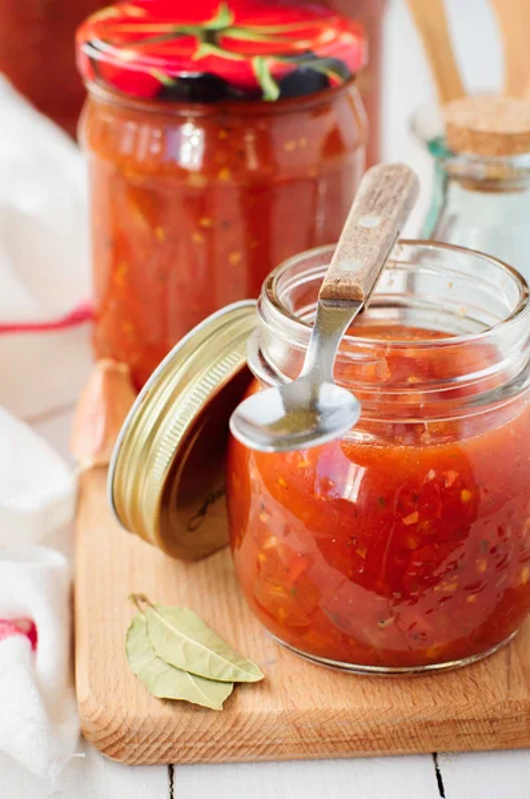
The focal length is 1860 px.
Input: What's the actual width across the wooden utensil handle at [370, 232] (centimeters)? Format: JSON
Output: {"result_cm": 1.4}
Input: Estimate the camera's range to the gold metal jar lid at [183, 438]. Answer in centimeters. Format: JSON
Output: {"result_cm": 52.1}
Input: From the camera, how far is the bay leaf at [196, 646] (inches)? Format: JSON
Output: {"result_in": 20.3}
